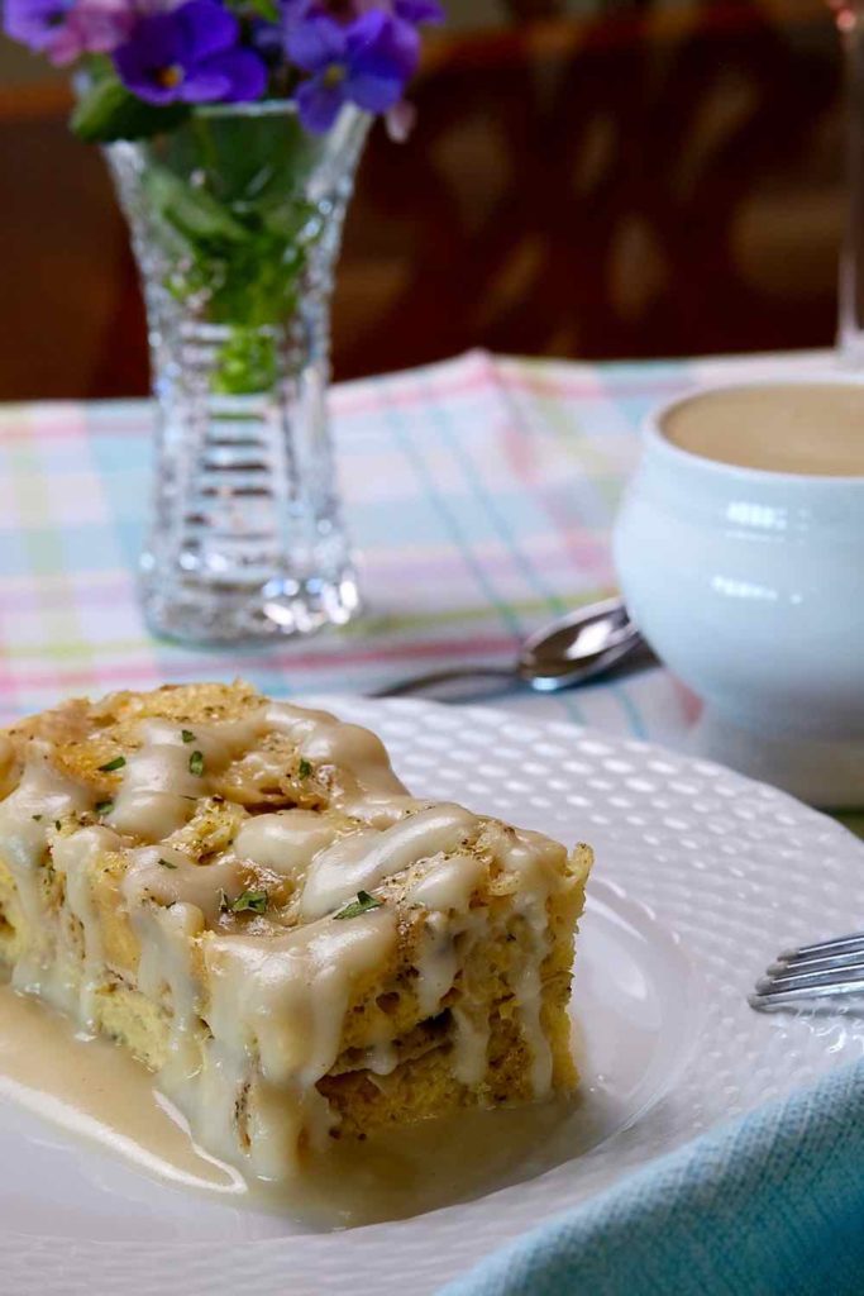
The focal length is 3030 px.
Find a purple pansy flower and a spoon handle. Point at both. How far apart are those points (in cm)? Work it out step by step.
Purple pansy flower: at (349, 63), depth ≈ 74.4 cm
Spoon handle: at (442, 680), depth ≈ 75.7 cm
Gap across the image ≈ 15.3 cm
Depth gap = 75.7 − 74.4 = 1.3 cm
Straight-line distance = √(gap across the image² + depth gap²) = √(15.3² + 1.3²) = 15.4 cm
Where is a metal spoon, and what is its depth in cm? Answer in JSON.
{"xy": [553, 653], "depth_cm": 76.9}
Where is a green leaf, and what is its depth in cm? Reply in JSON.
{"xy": [120, 114], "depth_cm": 74.0}
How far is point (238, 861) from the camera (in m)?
0.597
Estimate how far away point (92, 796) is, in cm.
62.1
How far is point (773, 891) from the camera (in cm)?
64.0
